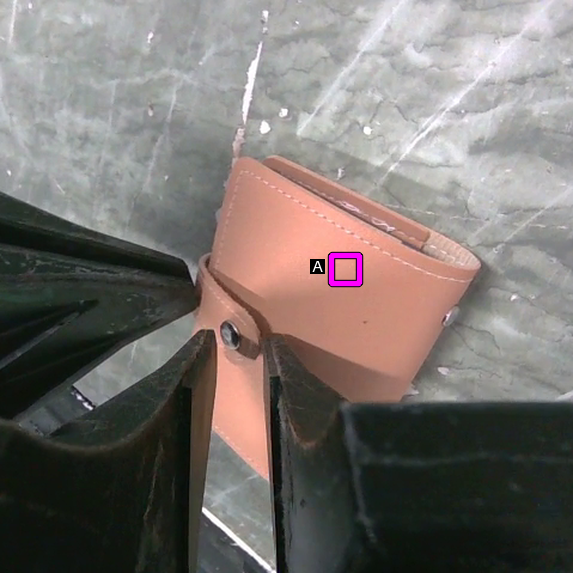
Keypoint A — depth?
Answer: ~12.8 centimetres.
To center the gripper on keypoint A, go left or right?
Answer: Right.
